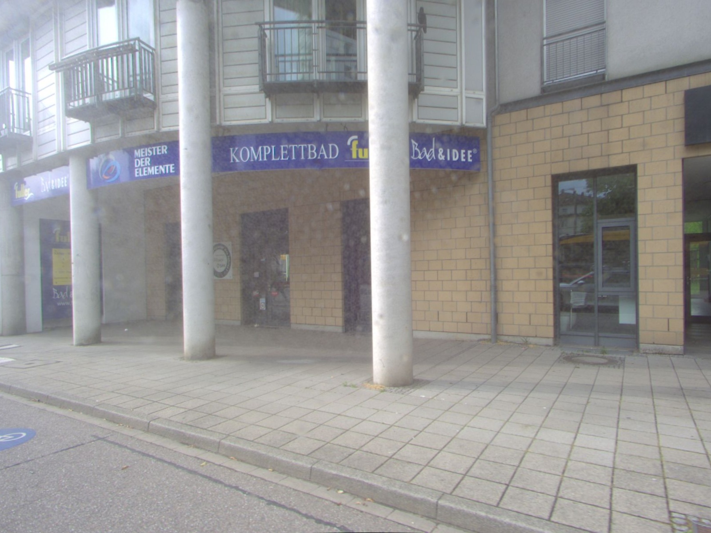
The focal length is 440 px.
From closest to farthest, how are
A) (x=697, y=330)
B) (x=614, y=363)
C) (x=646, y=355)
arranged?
(x=614, y=363), (x=646, y=355), (x=697, y=330)

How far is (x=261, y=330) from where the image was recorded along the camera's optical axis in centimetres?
1077

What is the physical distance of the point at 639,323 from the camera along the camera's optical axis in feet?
23.9

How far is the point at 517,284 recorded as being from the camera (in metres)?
8.02

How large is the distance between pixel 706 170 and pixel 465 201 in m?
4.09

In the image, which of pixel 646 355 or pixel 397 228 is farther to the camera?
pixel 646 355

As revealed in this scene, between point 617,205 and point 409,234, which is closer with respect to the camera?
point 409,234

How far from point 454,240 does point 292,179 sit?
15.0 feet

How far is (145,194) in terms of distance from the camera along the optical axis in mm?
14493

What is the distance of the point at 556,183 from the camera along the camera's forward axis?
316 inches

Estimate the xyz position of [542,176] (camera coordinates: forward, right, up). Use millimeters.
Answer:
(7766, 3357, 1560)

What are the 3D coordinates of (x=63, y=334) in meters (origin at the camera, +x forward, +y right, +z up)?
(11.09, -7.30, -1.64)

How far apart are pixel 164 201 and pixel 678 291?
529 inches

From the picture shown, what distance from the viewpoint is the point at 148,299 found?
14.4 metres

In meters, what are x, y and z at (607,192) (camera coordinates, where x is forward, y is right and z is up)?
(9.61, 5.62, 1.57)

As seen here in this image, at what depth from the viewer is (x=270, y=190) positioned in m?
11.4

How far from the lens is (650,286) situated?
689 centimetres

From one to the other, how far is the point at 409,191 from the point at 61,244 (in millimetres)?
11463

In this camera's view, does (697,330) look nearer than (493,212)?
No

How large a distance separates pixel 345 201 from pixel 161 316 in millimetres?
7607

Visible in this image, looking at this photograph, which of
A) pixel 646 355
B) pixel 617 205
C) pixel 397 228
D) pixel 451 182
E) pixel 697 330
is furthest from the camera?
pixel 617 205

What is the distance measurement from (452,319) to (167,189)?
9.94m

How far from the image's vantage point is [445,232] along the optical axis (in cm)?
878
